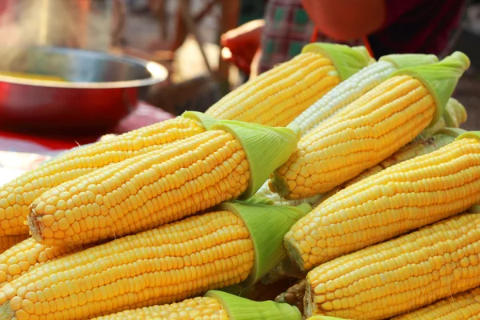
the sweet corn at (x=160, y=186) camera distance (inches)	23.5
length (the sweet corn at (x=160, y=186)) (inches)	7.5
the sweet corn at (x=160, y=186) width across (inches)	1.9
